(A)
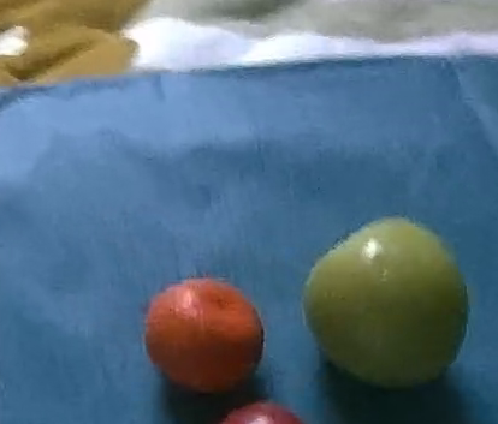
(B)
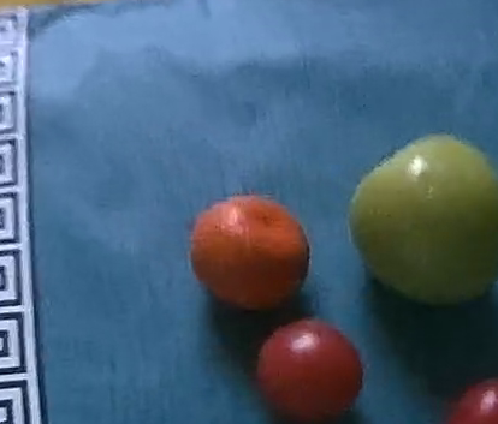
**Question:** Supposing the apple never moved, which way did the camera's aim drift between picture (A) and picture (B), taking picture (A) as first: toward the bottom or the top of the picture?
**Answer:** The bottom

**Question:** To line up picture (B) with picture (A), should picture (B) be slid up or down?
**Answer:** Down

